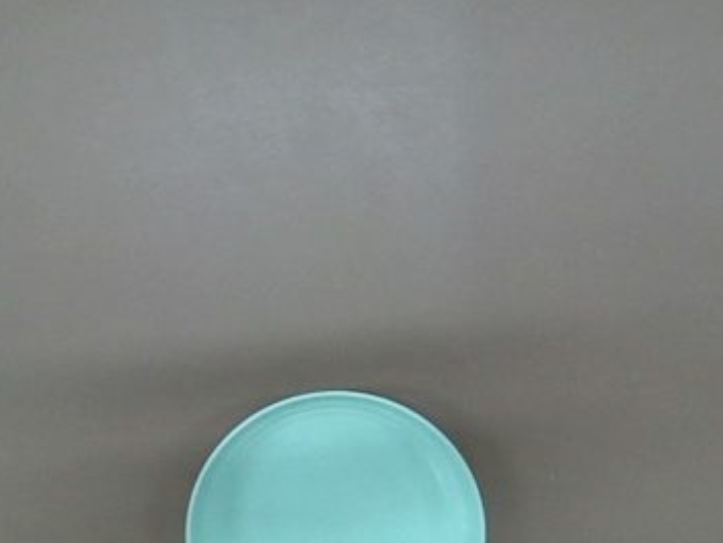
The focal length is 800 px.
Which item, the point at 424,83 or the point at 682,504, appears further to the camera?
the point at 682,504

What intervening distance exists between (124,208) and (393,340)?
199 mm

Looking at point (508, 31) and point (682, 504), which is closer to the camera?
point (508, 31)

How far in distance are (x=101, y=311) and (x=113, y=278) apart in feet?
0.08

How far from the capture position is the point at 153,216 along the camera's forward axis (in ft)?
1.71

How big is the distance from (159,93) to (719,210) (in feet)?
1.25

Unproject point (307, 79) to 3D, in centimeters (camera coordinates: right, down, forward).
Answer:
(-3.6, -12.5, 51.9)

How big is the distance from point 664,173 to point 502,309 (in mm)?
140

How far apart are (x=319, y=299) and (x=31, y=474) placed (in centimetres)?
23.0

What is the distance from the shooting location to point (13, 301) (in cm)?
51.8

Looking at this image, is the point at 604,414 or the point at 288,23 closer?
the point at 288,23

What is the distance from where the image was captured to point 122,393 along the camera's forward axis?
52.8 centimetres

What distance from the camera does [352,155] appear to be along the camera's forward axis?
1.724ft

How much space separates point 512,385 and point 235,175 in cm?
23.3

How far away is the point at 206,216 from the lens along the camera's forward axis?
1.714 feet

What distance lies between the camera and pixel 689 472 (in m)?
0.56

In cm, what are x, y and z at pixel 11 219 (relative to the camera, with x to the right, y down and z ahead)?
(-23.1, -3.5, 51.4)

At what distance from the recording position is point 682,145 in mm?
538

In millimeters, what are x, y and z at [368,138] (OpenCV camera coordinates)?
(4, -87, 525)

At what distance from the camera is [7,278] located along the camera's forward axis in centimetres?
51.7

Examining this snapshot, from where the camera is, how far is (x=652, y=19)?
530mm
